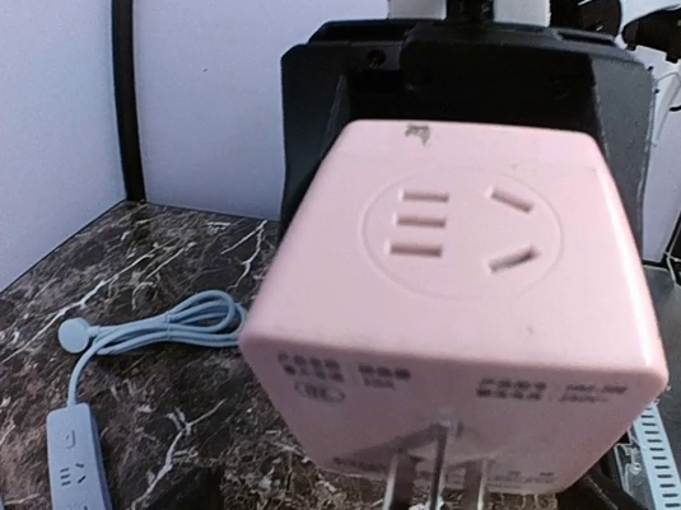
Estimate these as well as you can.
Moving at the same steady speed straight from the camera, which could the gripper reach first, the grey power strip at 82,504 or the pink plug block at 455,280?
the pink plug block
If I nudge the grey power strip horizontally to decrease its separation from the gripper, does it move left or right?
right
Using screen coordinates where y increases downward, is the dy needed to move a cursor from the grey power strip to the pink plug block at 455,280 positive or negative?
negative
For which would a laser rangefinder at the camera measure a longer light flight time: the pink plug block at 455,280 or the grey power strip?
the grey power strip
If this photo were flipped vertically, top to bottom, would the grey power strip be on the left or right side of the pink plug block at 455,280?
left
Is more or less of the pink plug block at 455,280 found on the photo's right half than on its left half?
more
